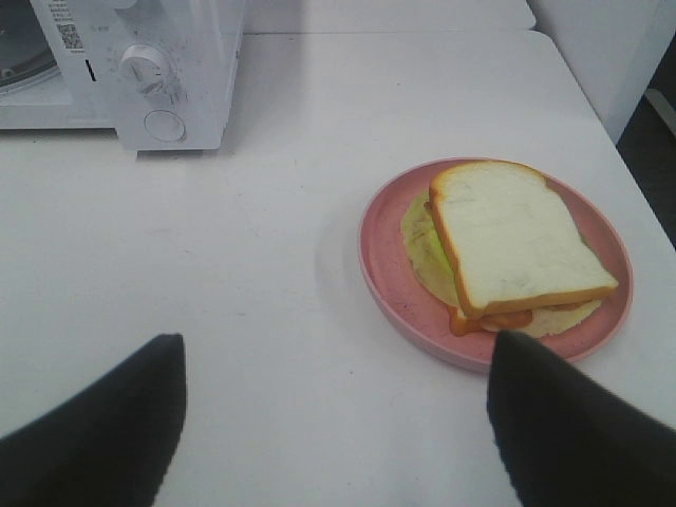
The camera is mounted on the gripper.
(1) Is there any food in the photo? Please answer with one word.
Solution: Yes
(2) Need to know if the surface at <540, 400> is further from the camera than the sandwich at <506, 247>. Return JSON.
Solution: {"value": false}
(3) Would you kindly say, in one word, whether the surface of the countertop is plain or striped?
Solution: Plain
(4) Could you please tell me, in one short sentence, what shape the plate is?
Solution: The plate is round.
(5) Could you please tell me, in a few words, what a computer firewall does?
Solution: Blocks unwanted network traffic
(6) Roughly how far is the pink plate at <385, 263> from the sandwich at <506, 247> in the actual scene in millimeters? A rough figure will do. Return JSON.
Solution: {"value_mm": 98}
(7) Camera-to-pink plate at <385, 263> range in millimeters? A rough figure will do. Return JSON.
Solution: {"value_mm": 433}
